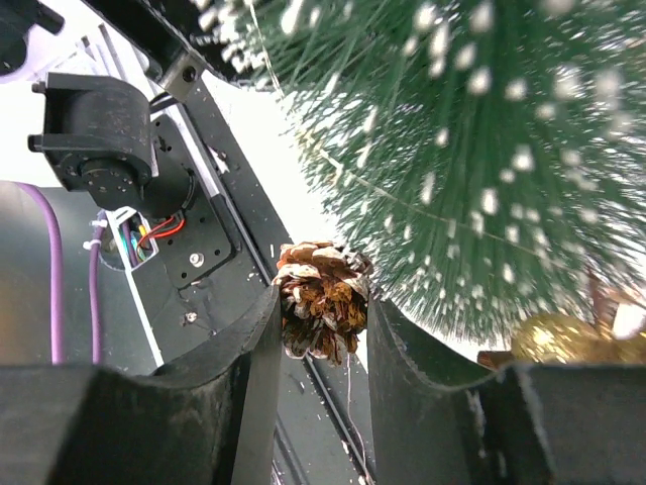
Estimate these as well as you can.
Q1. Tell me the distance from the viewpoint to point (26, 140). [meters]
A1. Roughly 0.269 meters.

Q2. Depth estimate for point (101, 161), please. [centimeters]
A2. Roughly 28.7 centimeters.

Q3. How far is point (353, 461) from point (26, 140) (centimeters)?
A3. Roughly 31.0 centimeters.

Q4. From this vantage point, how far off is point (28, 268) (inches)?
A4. Roughly 17.8 inches.

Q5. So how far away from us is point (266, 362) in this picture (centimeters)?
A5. Roughly 8.0 centimeters.

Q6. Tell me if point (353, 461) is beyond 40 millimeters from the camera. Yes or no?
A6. Yes.

